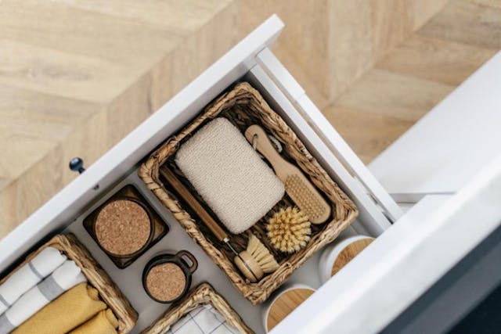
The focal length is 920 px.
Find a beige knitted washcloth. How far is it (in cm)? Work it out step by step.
Position in the image: (229, 175)
Opposite edges: (196, 132), (261, 217)
Size in the image = sqrt((261 - 196)**2 + (217 - 132)**2) = 107 px
Actual size ~ 17.6 cm
Depth = focal length * actual size / size in the image = 920 * 17.6 / 107 = 151.3 cm
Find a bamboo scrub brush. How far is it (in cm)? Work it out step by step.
Position in the image: (290, 177)
Opposite edges: (249, 127), (326, 220)
Size in the image = sqrt((326 - 249)**2 + (220 - 127)**2) = 121 px
Actual size ~ 20.3 cm
Depth = focal length * actual size / size in the image = 920 * 20.3 / 121 = 154.3 cm
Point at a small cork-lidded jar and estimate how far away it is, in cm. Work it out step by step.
Position in the image: (124, 227)
Opposite edges: (99, 245), (147, 210)
Size in the image = sqrt((147 - 99)**2 + (245 - 210)**2) = 59 px
Actual size ~ 9.7 cm
Depth = focal length * actual size / size in the image = 920 * 9.7 / 59 = 151.3 cm
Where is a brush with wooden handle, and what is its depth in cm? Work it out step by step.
Position in the image: (243, 260)
Opposite edges: (160, 169), (269, 272)
Size in the image = sqrt((269 - 160)**2 + (272 - 169)**2) = 150 px
Actual size ~ 24.9 cm
Depth = focal length * actual size / size in the image = 920 * 24.9 / 150 = 152.7 cm
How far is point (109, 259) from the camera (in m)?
1.55
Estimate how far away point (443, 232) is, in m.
1.20
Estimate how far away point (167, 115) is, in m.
1.38
